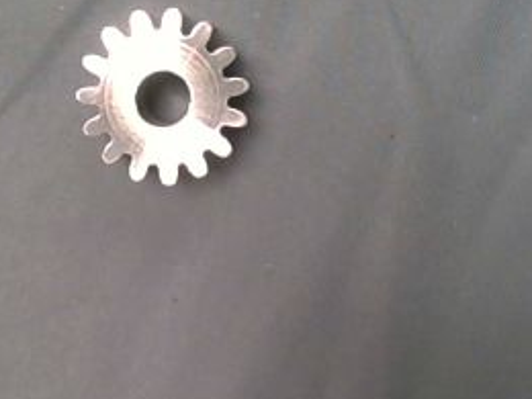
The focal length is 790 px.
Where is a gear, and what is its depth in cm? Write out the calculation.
Location: (154, 50)
Edge pixels: (106, 28), (205, 150)
Size in pixels = sqrt((205 - 106)**2 + (150 - 28)**2) = 157 px
Actual size ~ 4.7 cm
Depth = focal length * actual size / size in pixels = 790 * 4.7 / 157 = 23.6 cm
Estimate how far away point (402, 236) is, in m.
0.264
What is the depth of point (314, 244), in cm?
26.6
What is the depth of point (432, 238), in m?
0.264
